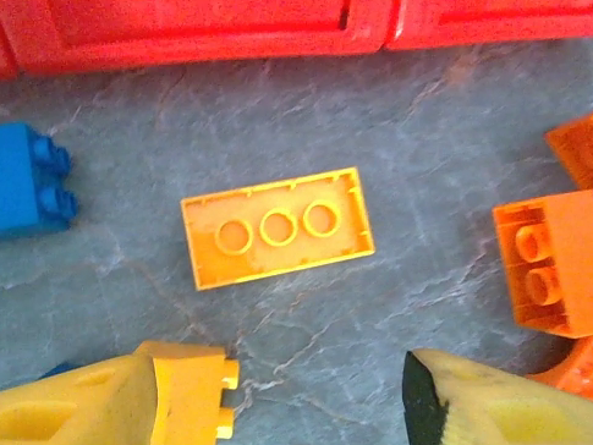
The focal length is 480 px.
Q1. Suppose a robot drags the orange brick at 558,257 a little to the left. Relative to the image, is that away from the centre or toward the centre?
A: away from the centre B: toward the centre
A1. B

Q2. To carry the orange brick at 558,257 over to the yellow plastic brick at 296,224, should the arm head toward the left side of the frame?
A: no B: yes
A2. B

